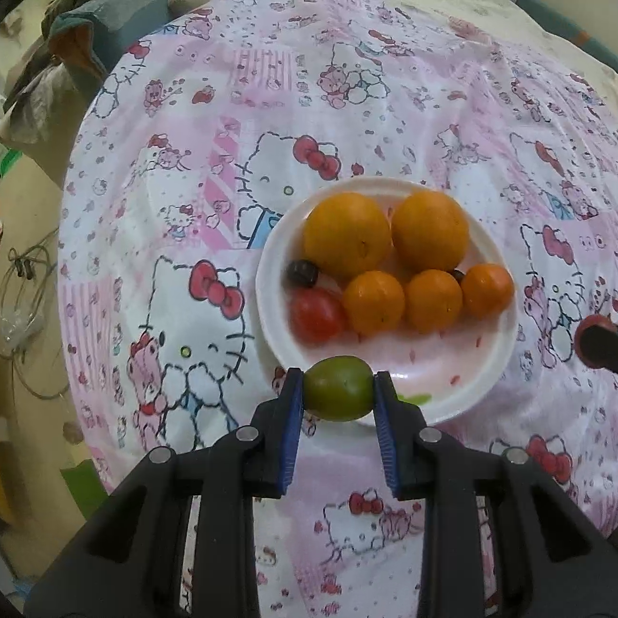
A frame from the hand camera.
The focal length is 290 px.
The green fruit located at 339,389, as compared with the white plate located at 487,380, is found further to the left in the image.
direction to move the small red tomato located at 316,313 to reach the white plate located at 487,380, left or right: right
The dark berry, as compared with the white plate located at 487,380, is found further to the left in the image.
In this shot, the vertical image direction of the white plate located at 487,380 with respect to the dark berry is down.
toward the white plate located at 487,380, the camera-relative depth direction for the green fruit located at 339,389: farther
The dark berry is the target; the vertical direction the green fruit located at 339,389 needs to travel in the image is up.
